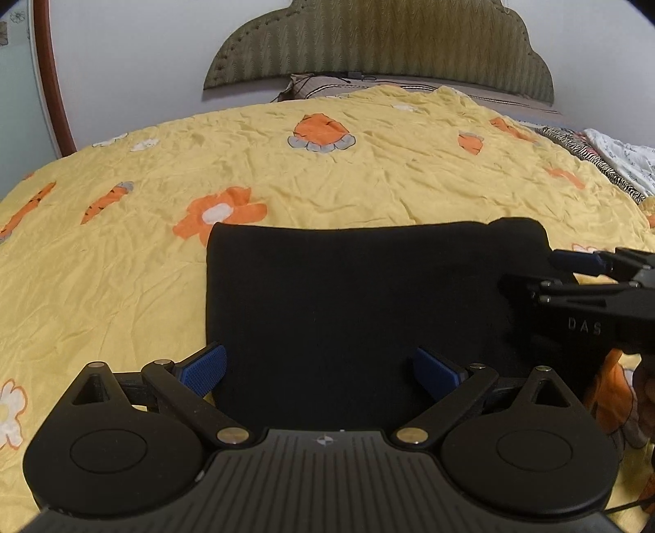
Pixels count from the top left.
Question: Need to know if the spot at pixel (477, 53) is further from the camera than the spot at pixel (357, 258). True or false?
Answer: True.

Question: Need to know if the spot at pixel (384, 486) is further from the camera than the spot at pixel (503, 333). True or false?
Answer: False.

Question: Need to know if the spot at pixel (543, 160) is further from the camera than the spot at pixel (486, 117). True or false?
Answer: False.

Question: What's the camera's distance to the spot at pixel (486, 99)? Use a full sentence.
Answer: The distance between the lens and the spot at pixel (486, 99) is 1.089 m.

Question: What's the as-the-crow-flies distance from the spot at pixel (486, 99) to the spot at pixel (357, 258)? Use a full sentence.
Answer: The estimated distance from the spot at pixel (357, 258) to the spot at pixel (486, 99) is 1.383 m.

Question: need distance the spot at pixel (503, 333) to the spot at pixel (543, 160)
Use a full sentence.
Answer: Measured point to point, the spot at pixel (503, 333) and the spot at pixel (543, 160) are 0.486 m apart.

